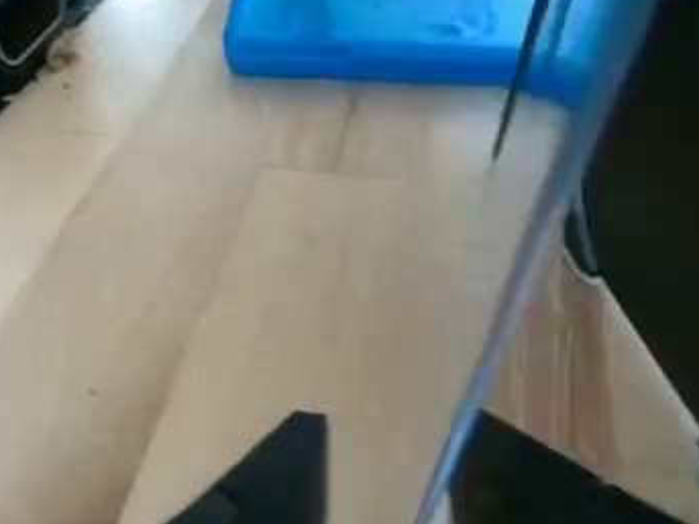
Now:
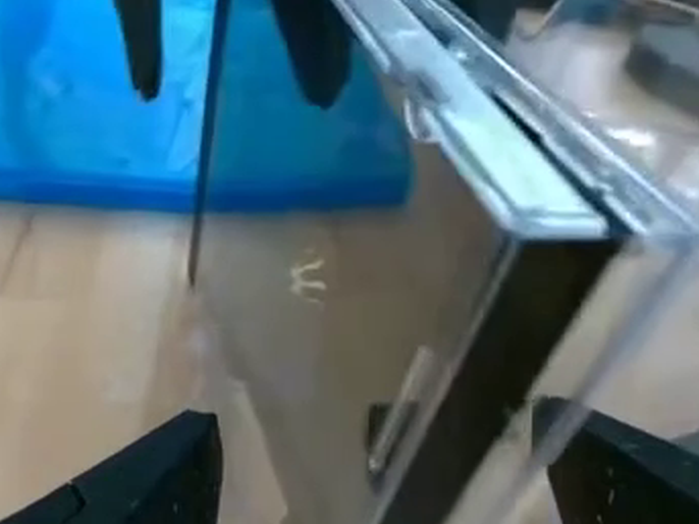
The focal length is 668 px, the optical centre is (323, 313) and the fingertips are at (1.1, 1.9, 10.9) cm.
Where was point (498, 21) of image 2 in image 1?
out of view
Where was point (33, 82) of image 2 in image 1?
out of view
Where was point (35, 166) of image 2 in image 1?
[360, 36]
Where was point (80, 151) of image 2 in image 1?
[403, 19]
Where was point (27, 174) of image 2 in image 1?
[352, 46]
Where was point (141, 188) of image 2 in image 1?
[470, 56]
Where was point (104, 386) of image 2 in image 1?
[443, 269]
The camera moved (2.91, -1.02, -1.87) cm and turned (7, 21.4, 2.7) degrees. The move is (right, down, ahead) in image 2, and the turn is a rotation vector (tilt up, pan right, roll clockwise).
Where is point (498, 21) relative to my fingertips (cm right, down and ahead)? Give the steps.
Match in image 1: out of view, so can't triangulate
Depth by eye ≈ 16.1 cm
Right of the camera = (x - centre x) * depth / focal length = (498 - 323) * 16.1 / 668 = 4.2 cm
Down from the camera = (y - centre y) * depth / focal length = (21 - 313) * 16.1 / 668 = -7.0 cm
From the fingertips = (right, down, depth) - fingertips = (4.2, -7.0, 16.1) - (1.1, 1.9, 10.9) = (3.1, -8.9, 5.2) cm
Between the fingers? no
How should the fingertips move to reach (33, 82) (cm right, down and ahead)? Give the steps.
Match in image 1: out of view, so can't triangulate
Depth by eye ≈ 26.8 cm
Right of the camera = (x - centre x) * depth / focal length = (33 - 323) * 26.8 / 668 = -11.6 cm
Down from the camera = (y - centre y) * depth / focal length = (82 - 313) * 26.8 / 668 = -9.3 cm
From the fingertips = (right, down, depth) - fingertips = (-11.6, -9.3, 26.8) - (1.1, 1.9, 10.9) = (-12.7, -11.2, 15.9) cm
Between the fingers? no
